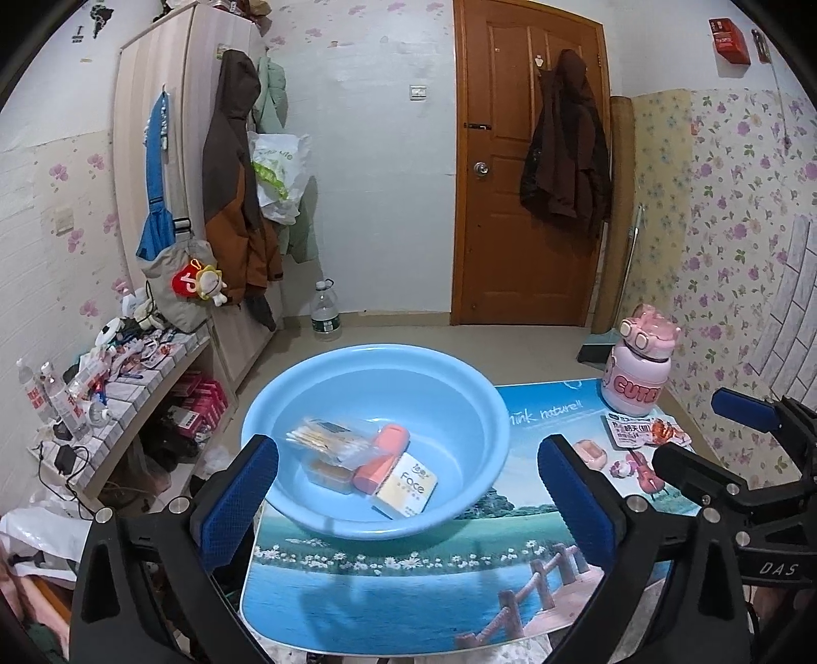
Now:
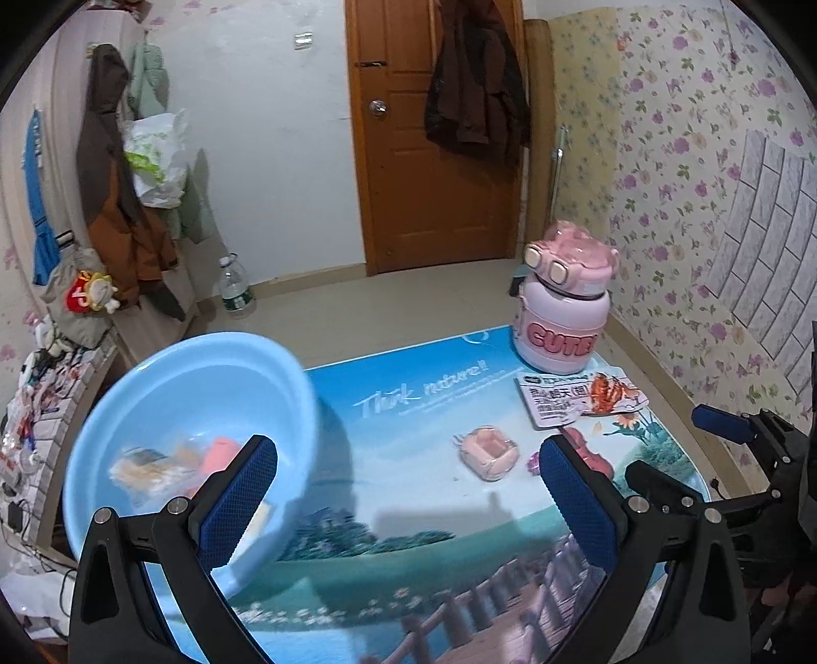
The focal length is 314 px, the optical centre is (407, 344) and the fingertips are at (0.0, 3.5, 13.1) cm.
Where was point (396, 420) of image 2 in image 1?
[522, 432]
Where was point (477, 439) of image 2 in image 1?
[582, 446]
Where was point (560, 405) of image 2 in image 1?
[631, 435]
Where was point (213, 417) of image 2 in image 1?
[377, 408]
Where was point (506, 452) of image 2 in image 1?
[600, 456]
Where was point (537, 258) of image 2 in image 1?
[628, 329]
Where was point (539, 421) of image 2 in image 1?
[618, 442]
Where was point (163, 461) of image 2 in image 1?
[347, 433]
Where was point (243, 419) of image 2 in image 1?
[408, 414]
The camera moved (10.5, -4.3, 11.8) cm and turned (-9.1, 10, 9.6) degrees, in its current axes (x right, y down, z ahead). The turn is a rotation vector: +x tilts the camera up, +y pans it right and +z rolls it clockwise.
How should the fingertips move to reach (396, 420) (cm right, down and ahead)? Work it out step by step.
Same point in image 1: (522, 432)
Lens distortion: too large to triangulate
Estimated depth ≈ 30.1 cm
Right of the camera = (x - centre x) * depth / focal length = (396 - 407) * 30.1 / 314 = -1.1 cm
Down from the camera = (y - centre y) * depth / focal length = (420 - 344) * 30.1 / 314 = 7.3 cm
From the fingertips = (right, down, depth) - fingertips = (-1.1, 7.3, 30.1) - (0.0, 3.5, 13.1) = (-1.1, 3.8, 17.0) cm
Between the fingers? no
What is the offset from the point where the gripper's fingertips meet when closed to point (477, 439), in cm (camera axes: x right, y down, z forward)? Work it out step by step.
Same point in image 1: (582, 446)
Lens distortion: too large to triangulate
Estimated depth ≈ 24.8 cm
Right of the camera ≈ 5.8 cm
Down from the camera ≈ 7.9 cm
From the fingertips = (right, down, depth) - fingertips = (5.8, 7.9, 24.8) - (0.0, 3.5, 13.1) = (5.8, 4.4, 11.7) cm
Between the fingers? no
